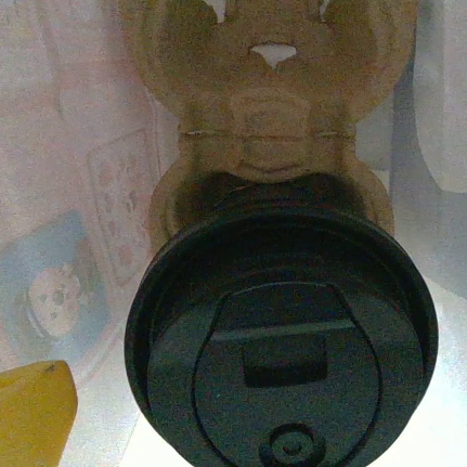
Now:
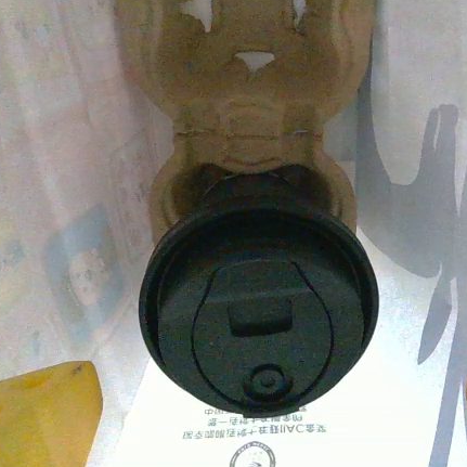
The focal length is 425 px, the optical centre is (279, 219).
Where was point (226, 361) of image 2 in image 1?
[233, 420]
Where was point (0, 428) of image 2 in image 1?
on the gripper
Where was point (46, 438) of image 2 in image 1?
on the gripper
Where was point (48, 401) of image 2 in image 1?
on the gripper
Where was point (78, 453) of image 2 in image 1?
on the gripper
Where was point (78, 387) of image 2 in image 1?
on the gripper
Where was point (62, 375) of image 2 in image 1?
on the gripper
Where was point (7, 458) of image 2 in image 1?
on the gripper
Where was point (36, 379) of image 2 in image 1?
on the gripper
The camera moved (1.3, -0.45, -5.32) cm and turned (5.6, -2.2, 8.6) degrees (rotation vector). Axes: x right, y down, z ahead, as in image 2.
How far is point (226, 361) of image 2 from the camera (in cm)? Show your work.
In image 1: (233, 420)
Lens distortion: small
Without the rotation = (233, 420) rotated by (-5.6, 2.2, -8.6) degrees = (283, 477)
Disparity in y = 477 − 361 = 116 px
Pixels from centre = 477 − 219 = 258 px
Depth = (focal length × move down − pixels from centre × move ahead) ÷ disparity = (425 × (-0.45) − 258 × (-5.32)) ÷ 116 = (-191.25 − (-1372.56)) ÷ 116 = 1181.31 ÷ 116 = 10.2 cm
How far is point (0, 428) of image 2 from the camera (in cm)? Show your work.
In image 1: it moves with the camera, so can't triangulate
Depth ≈ 6.4 cm
